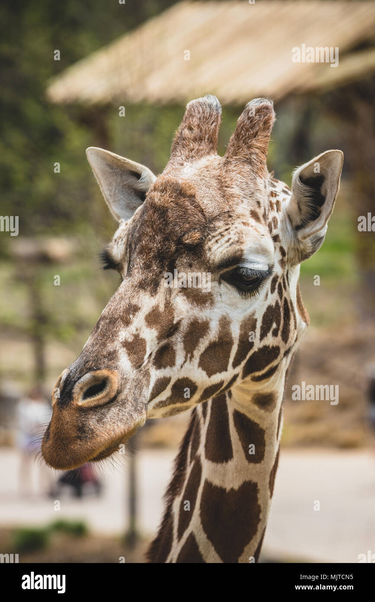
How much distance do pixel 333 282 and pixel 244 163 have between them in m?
20.5

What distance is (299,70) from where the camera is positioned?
11.2 metres

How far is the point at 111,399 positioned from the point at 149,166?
7.09m

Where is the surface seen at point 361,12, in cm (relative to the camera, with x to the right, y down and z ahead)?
(314, -520, 1236)

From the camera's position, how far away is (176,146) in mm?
3123

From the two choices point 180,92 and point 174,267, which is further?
point 180,92

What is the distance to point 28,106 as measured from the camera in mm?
12664

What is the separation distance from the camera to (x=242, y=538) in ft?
10.4

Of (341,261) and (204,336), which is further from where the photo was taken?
(341,261)

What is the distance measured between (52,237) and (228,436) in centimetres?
833

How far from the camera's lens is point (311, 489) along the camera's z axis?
12.2 meters

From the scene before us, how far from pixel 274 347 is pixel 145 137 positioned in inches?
272

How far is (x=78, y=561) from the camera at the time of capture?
9.60m

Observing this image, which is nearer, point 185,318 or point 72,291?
point 185,318

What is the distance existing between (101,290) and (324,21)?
22.5 ft

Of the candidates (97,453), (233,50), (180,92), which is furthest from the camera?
(233,50)

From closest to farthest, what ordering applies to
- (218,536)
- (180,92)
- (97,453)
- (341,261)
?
(97,453), (218,536), (180,92), (341,261)

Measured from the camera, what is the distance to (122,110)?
26.6 feet

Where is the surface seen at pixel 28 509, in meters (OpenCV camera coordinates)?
(-2.74, 3.60, 11.86)

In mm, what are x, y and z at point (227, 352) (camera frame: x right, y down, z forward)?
(168, 216, 2885)

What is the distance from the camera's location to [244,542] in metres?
3.18

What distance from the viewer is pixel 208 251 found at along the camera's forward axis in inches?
108

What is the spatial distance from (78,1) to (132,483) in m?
9.20
